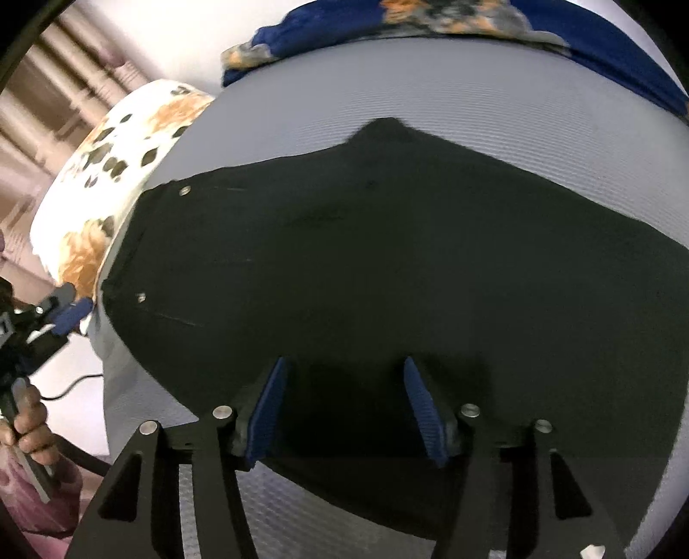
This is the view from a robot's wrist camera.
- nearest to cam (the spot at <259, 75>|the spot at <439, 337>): the spot at <439, 337>
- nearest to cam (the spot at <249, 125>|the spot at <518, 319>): the spot at <518, 319>
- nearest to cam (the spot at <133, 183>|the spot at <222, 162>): the spot at <222, 162>
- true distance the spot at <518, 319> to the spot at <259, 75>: 0.593 m
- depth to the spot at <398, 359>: 0.123 m
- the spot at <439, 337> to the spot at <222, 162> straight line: 0.307 m
